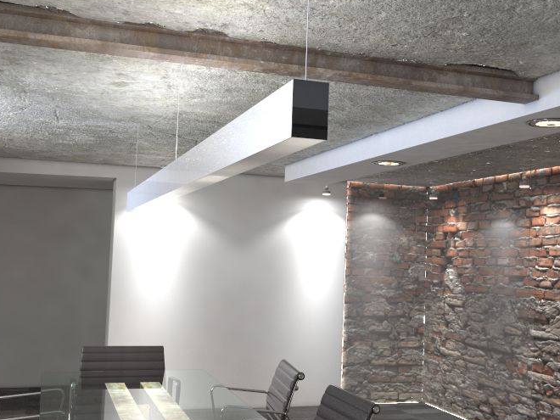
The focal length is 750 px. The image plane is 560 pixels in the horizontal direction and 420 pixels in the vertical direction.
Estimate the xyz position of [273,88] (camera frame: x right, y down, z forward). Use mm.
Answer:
(-28, -545, 3382)

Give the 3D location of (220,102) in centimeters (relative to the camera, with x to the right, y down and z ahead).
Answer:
(-29, -53, 374)

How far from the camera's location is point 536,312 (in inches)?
171

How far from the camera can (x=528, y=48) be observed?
2.58 meters

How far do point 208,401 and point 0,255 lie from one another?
189 inches

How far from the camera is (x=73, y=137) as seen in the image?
511cm

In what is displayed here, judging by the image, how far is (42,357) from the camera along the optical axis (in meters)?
7.72

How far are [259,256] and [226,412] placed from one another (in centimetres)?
373

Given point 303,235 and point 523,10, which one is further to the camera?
point 303,235

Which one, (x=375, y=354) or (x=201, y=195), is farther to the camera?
(x=201, y=195)

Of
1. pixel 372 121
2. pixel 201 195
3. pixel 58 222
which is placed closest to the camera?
pixel 372 121

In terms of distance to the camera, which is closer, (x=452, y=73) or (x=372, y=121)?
(x=452, y=73)

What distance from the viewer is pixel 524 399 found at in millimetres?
4406

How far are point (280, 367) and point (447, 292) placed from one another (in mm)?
1763

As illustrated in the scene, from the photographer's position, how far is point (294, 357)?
7.07m

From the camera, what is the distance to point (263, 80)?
323 cm

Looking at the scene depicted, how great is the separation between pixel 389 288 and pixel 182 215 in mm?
1984

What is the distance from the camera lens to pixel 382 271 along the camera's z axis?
21.1ft

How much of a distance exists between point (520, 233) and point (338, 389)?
187 centimetres

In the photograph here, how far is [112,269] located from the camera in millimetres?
6628

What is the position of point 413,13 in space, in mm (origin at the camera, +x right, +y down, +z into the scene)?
(405, -597, 2261)

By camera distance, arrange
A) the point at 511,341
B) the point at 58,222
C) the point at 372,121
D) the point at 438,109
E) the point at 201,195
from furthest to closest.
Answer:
the point at 58,222 > the point at 201,195 > the point at 511,341 > the point at 372,121 > the point at 438,109

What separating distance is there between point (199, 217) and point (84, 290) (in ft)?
5.90
